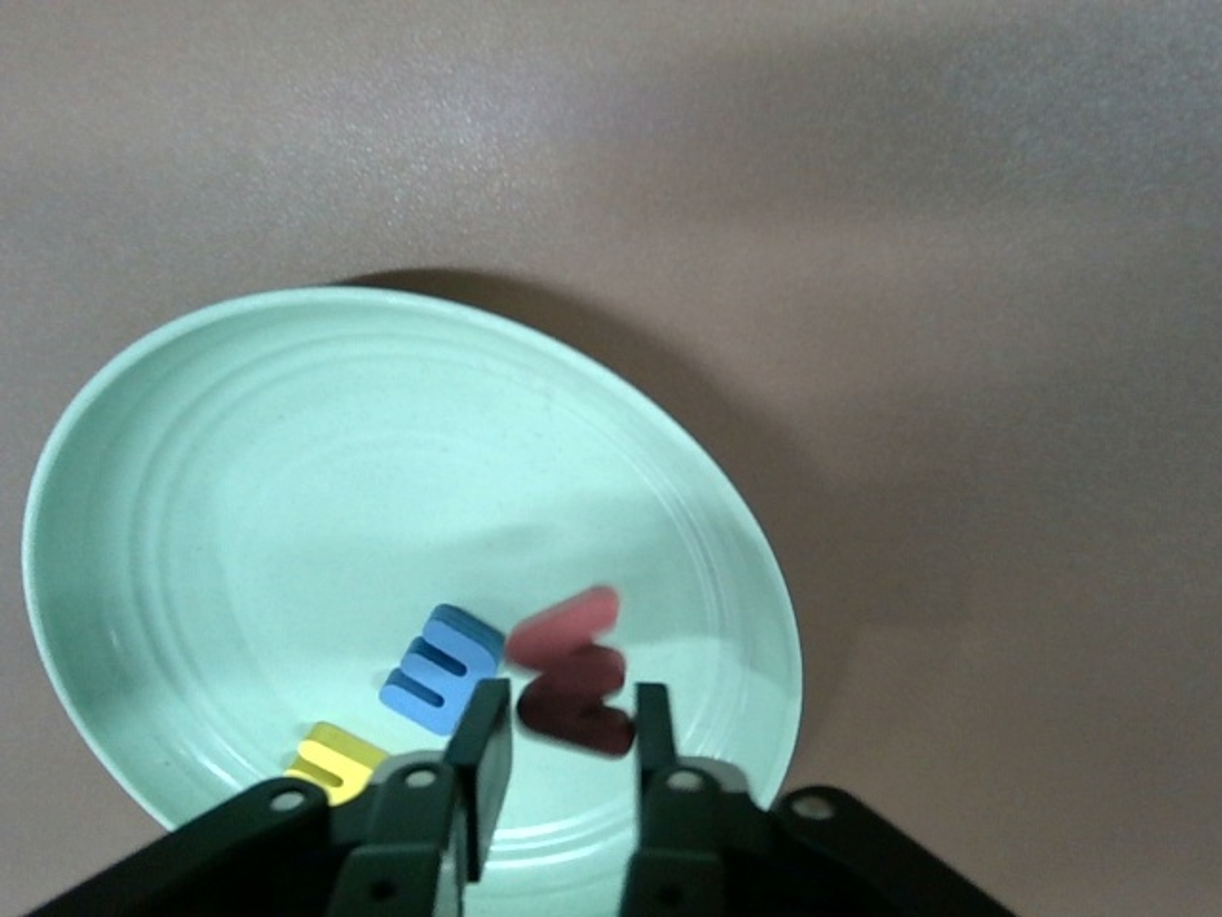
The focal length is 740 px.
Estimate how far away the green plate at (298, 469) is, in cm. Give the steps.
Real size ≈ 18.3 cm
Edge pixels: (23, 566), (764, 537)
Apparent size = sqrt((764 - 23)^2 + (566 - 537)^2) = 742 px
Depth = focal length * real size / apparent size = 740 * 18.3 / 742 = 18.3 cm
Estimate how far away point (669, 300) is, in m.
0.171
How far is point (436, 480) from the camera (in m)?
0.190
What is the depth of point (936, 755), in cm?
21.5
